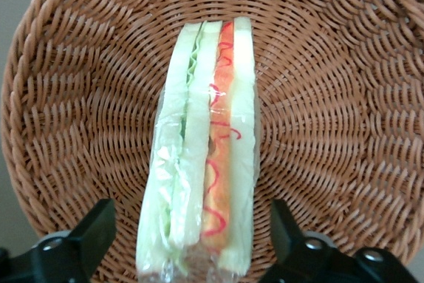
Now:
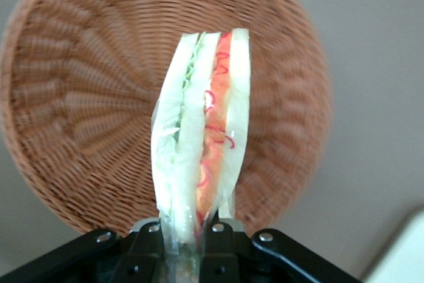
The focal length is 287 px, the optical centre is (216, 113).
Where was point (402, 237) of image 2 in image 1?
out of view
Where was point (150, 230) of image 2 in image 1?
on the gripper
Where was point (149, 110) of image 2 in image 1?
hidden
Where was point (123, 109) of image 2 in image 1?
hidden
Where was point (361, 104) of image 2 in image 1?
out of view
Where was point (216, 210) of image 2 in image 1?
moved
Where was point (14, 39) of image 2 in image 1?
[41, 10]
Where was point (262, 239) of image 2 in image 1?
on the gripper
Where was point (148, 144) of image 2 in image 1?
hidden
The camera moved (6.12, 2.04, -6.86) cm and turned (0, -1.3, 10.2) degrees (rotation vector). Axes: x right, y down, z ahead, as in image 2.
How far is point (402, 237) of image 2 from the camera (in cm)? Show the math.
Match in image 1: out of view, so can't triangulate
Depth by eye: about 32.2 cm
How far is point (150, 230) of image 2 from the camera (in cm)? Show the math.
Match in image 1: it moves with the camera, so can't triangulate
Depth by eye: about 11.5 cm
